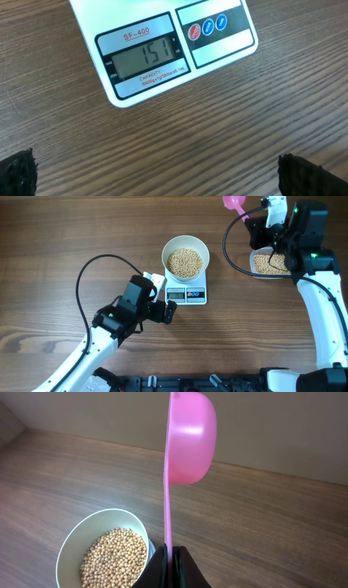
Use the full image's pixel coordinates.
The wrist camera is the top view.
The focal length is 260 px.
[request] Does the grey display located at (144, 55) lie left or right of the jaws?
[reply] left
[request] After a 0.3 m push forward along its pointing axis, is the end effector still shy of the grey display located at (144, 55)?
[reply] nope
